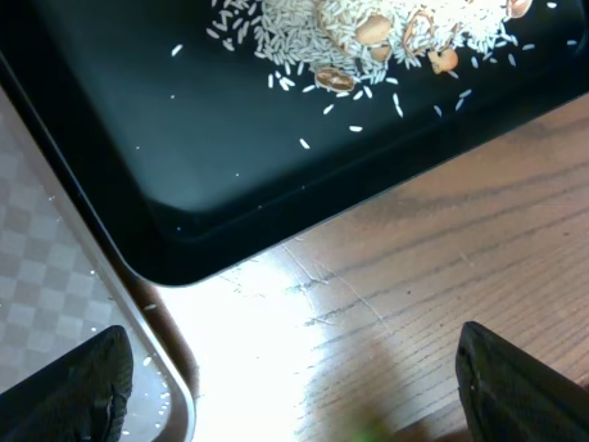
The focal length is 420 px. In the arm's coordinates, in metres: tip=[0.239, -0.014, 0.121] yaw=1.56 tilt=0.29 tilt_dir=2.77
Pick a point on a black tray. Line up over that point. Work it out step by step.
Black tray: at (137, 134)
Spot straight below the gripper: (264, 251)
Error right in the picture ~ -0.063 m
Error up in the picture ~ 0.052 m
Picture right, in the arm's axes = (cos(yaw), sin(yaw)) = (cos(1.56), sin(1.56)) = (0.011, 1.000)
Picture up, in the arm's axes = (-sin(yaw), cos(yaw)) = (-1.000, 0.011)
Move = error right * picture right + error up * picture up = -0.063 * (0.011, 1.000) + 0.052 * (-1.000, 0.011) = (-0.053, -0.062) m
Goal = tip + move = (0.239, -0.014) + (-0.053, -0.062) = (0.186, -0.076) m
Distance to move = sqrt((-0.053)**2 + (-0.062)**2) = 0.082 m
Already lined up (within 0.02 m)? 0.082 >= 0.02, so no
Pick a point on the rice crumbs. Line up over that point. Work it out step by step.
Rice crumbs: at (380, 19)
Spot straight below the gripper: (264, 251)
Error right in the picture ~ 0.058 m
Error up in the picture ~ 0.109 m
Picture right, in the arm's axes = (cos(yaw), sin(yaw)) = (cos(1.56), sin(1.56)) = (0.011, 1.000)
Picture up, in the arm's axes = (-sin(yaw), cos(yaw)) = (-1.000, 0.011)
Move = error right * picture right + error up * picture up = 0.058 * (0.011, 1.000) + 0.109 * (-1.000, 0.011) = (-0.108, 0.059) m
Goal = tip + move = (0.239, -0.014) + (-0.108, 0.059) = (0.131, 0.045) m
Distance to move = sqrt((-0.108)**2 + 0.059**2) = 0.123 m
Already lined up (within 0.02 m)? 0.123 >= 0.02, so no
